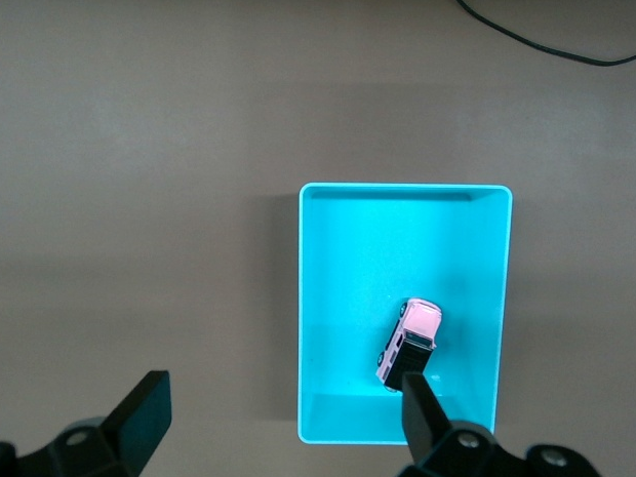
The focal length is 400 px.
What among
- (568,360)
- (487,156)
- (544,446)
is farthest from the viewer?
(568,360)

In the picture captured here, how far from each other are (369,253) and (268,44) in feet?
1.030

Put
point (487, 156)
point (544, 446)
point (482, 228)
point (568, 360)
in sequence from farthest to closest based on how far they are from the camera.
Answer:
1. point (568, 360)
2. point (487, 156)
3. point (482, 228)
4. point (544, 446)

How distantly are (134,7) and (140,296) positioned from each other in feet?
1.292

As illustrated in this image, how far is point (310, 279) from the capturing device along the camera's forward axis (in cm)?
56.5

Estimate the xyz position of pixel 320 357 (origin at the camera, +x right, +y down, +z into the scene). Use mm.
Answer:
(4, 174, 582)

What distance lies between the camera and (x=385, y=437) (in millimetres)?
497

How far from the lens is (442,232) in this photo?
555 millimetres

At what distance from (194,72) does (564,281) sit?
0.592 metres

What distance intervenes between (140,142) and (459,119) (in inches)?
17.18

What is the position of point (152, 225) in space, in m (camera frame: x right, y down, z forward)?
(-0.233, -0.019, 0.556)

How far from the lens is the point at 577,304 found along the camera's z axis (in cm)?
56.8

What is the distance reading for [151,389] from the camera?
0.133 meters

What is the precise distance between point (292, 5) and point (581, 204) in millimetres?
477

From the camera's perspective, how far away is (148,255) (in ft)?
1.843

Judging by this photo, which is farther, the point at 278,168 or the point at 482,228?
the point at 278,168

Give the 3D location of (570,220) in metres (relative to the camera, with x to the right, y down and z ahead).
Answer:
(0.354, -0.026, 0.553)

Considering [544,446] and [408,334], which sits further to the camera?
[408,334]

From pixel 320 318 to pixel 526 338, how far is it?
302 millimetres

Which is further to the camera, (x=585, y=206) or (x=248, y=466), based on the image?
(x=248, y=466)

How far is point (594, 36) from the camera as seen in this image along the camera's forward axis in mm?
521

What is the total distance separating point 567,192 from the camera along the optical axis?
21.56 inches

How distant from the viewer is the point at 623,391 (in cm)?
58.5
